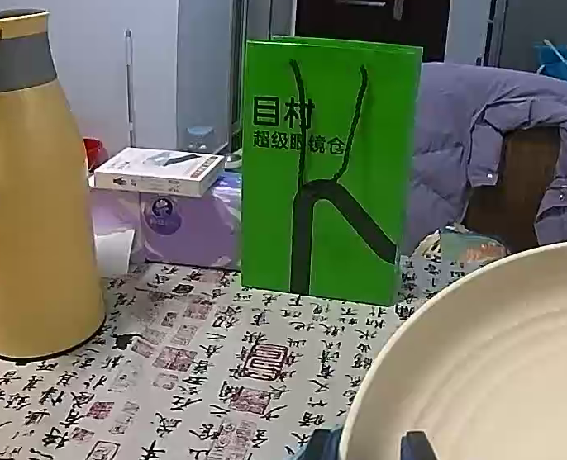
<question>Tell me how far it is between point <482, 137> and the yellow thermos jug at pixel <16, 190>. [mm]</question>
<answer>approx 986 millimetres</answer>
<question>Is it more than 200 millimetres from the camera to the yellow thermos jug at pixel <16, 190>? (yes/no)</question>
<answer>yes</answer>
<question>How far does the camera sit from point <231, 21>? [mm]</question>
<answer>Approximately 3518 millimetres.</answer>
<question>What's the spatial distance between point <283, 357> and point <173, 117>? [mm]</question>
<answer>Roughly 2493 millimetres.</answer>
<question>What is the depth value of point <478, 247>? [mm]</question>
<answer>The depth is 1088 millimetres.</answer>
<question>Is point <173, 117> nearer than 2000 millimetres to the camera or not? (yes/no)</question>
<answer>no</answer>
